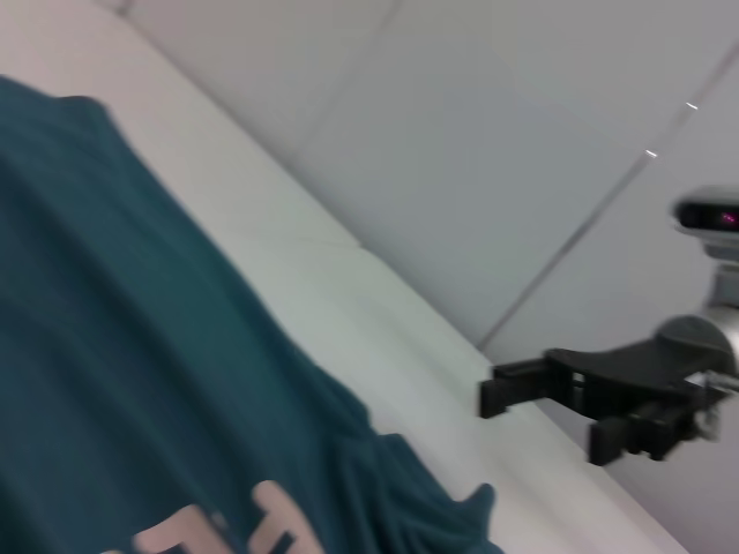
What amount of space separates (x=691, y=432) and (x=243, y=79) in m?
0.872

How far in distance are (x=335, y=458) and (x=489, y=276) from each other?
52.8 centimetres

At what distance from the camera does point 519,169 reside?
88.7 centimetres

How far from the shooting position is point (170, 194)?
62.4cm

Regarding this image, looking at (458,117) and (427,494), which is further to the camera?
(458,117)

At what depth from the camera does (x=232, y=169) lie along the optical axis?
2.762 ft

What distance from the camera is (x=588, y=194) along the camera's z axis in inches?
33.41

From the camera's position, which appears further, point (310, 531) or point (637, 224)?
point (637, 224)

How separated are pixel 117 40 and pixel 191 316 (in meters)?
0.690

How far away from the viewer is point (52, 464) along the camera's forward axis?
29.2cm

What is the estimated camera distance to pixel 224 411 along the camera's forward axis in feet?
1.232

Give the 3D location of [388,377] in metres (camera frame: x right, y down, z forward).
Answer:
(0.023, 0.085, 0.616)

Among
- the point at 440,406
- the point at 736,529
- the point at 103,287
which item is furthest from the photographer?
the point at 736,529

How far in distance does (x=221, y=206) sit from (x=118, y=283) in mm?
295

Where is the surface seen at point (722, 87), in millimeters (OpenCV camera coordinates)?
(395, -214, 780)

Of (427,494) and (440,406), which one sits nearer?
(427,494)

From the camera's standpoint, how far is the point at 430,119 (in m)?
0.943

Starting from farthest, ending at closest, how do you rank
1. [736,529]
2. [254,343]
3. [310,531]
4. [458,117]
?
1. [458,117]
2. [736,529]
3. [254,343]
4. [310,531]

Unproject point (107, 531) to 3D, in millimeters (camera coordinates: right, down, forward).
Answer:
(-101, 99, 282)

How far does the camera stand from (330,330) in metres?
0.622

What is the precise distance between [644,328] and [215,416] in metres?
0.603

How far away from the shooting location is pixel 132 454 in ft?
1.059

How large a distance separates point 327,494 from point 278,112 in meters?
0.763
